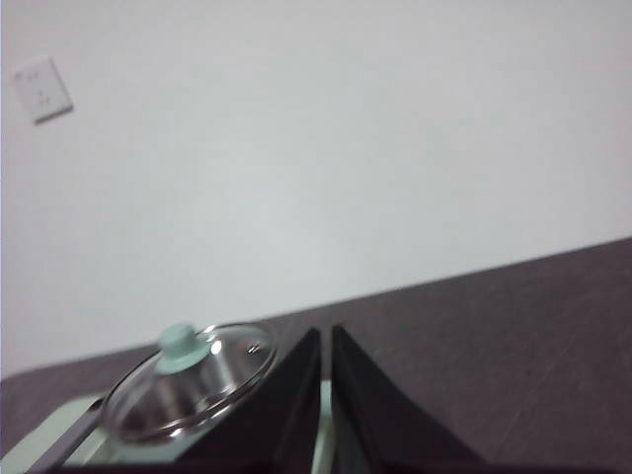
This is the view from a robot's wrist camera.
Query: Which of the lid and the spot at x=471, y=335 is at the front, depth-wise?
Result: The lid.
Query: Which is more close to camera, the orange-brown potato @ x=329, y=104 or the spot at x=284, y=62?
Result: This photo doesn't show any orange-brown potato.
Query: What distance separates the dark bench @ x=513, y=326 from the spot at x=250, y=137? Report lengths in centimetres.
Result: Roughly 49.8 cm.
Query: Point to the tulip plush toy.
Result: I don't see any tulip plush toy in this image.
